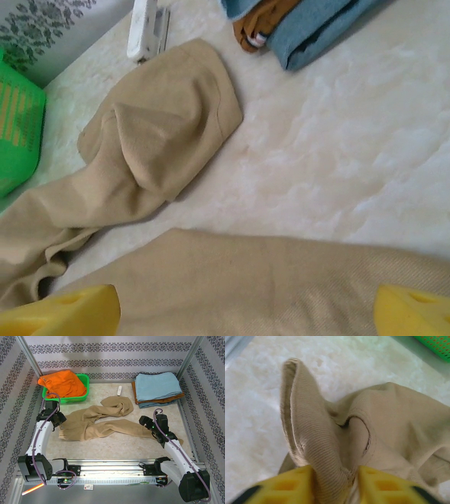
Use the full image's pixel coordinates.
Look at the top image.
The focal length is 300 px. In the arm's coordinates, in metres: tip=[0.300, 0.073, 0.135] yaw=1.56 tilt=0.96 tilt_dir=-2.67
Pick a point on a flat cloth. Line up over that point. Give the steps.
Flat cloth: at (252, 297)
Going straight down, the gripper lands at: (344, 298)
Error right in the picture ≈ -0.061 m
Error up in the picture ≈ 0.002 m
Picture right, in the arm's axes = (cos(yaw), sin(yaw)) = (cos(1.56), sin(1.56)) = (0.011, 1.000)
Picture up, in the arm's axes = (-sin(yaw), cos(yaw)) = (-1.000, 0.011)
Move = error right × picture right + error up × picture up = -0.061 × (0.011, 1.000) + 0.002 × (-1.000, 0.011) = (-0.003, -0.061) m
Goal = tip + move = (0.300, 0.073) + (-0.003, -0.061) = (0.297, 0.012) m
Distance to move = √((-0.003)² + (-0.061)²) = 0.061 m
Lined up to begin with (within 0.02 m)? 0.061 ≥ 0.02, so no
